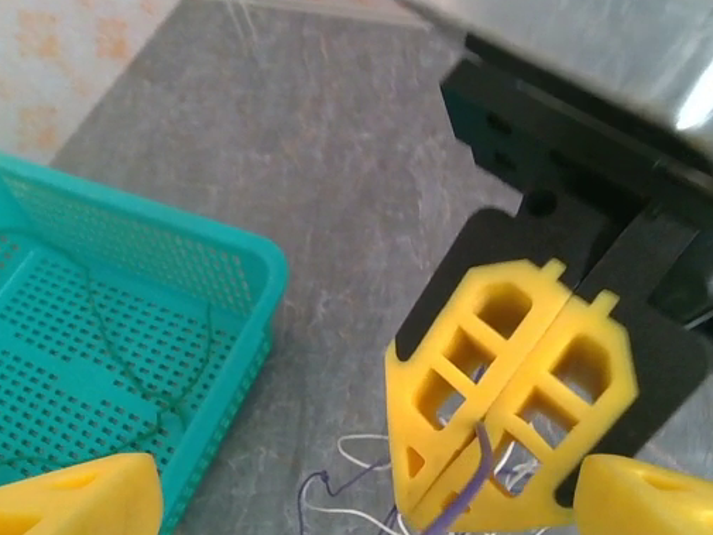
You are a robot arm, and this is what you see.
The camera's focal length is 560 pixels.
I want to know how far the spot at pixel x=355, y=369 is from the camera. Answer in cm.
I'd say 43.7 cm.
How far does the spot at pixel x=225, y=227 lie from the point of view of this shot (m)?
I'd estimate 0.392 m.
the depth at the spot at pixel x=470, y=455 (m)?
About 0.111 m.
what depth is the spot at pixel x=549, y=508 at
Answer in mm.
I'd estimate 102 mm.
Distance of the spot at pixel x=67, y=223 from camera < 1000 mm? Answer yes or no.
yes
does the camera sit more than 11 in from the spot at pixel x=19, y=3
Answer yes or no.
yes
